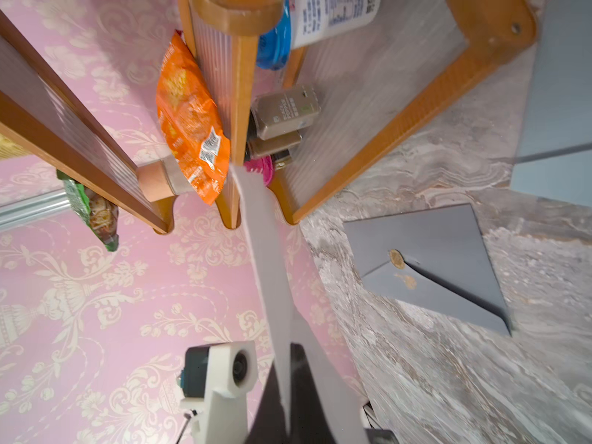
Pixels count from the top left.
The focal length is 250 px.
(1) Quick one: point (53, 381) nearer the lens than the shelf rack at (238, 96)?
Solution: No.
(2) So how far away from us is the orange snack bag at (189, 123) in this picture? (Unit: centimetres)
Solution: From the lens, the orange snack bag at (189, 123) is about 25.7 centimetres away.
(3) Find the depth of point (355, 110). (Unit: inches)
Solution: Measured from the camera, point (355, 110) is 11.6 inches away.
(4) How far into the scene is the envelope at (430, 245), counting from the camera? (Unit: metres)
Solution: Looking through the camera, the envelope at (430, 245) is about 0.262 metres away.
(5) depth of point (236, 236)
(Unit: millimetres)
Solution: The camera sees point (236, 236) at a depth of 659 millimetres.
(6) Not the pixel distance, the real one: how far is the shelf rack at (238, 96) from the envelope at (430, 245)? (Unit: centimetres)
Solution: In the real scene, the shelf rack at (238, 96) and the envelope at (430, 245) are separated by 22.8 centimetres, point to point.
